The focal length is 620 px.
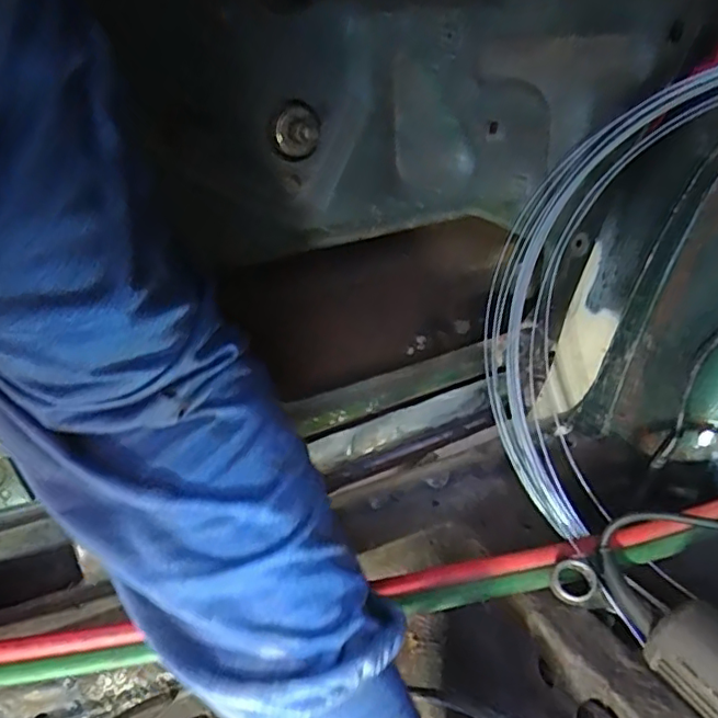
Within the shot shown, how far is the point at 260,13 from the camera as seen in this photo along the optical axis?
0.410 metres

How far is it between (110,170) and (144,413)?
112 millimetres

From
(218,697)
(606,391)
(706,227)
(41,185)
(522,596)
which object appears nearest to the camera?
(41,185)

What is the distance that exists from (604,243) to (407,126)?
0.251 meters

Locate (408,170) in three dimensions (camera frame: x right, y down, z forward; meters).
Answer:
(0.037, -0.143, 0.477)

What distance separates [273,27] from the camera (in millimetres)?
415

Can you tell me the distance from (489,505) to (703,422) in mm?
189

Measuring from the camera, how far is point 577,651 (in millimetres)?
385

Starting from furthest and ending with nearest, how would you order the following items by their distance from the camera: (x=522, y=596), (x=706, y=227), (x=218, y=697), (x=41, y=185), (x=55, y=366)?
(x=706, y=227)
(x=522, y=596)
(x=218, y=697)
(x=55, y=366)
(x=41, y=185)

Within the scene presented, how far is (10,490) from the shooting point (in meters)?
0.452

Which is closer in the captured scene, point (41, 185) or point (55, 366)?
point (41, 185)

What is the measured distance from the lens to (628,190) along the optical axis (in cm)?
56.0

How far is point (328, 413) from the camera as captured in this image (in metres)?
0.507

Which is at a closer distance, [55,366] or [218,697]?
[55,366]

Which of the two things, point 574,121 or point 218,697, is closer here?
point 218,697

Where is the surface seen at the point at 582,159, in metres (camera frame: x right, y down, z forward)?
(0.185, -0.165, 0.525)

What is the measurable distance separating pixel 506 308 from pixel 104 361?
43.2 cm

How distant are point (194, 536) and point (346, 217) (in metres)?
0.253

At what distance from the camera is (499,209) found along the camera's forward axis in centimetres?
53.0

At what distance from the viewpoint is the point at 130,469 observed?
1.006 ft

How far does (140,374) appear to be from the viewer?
28.5cm

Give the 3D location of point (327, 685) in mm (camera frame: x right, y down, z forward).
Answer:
(-14, 149, 281)

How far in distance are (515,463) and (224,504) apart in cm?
27.4
